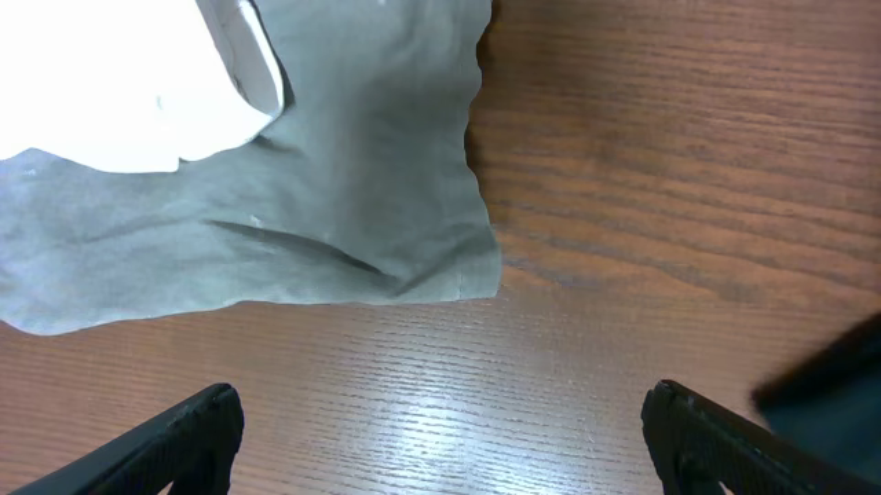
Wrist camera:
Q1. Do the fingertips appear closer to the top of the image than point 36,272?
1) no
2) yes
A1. 1

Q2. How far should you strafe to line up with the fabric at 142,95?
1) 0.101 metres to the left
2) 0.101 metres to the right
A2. 1

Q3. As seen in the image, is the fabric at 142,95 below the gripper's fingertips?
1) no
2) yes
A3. 1

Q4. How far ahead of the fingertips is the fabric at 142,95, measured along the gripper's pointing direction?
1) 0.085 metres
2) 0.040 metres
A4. 1

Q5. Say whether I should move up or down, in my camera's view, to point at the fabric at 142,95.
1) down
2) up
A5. 2

